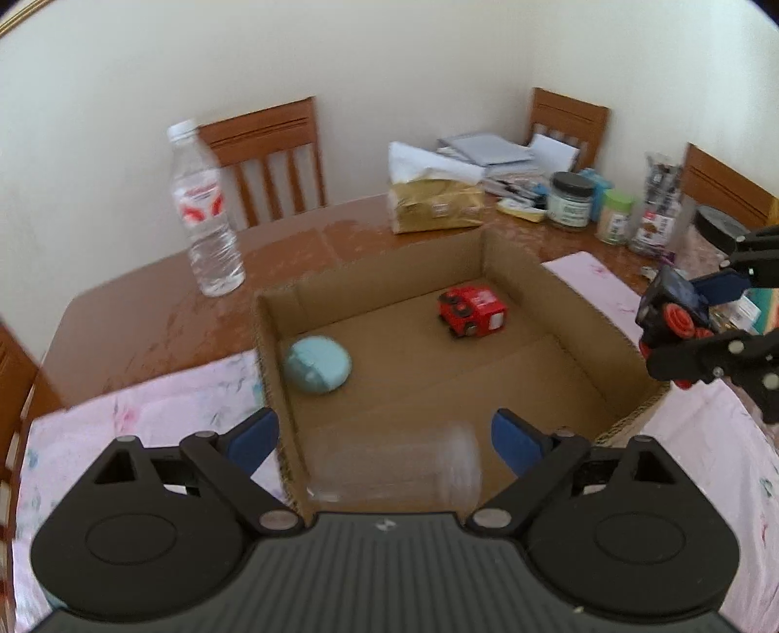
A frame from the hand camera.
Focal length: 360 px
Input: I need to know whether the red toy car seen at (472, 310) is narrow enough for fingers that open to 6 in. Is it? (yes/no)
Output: Yes
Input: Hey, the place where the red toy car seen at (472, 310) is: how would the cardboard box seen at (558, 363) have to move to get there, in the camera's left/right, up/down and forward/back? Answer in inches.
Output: Left by 2.9 in / up by 1.8 in / forward by 0.9 in
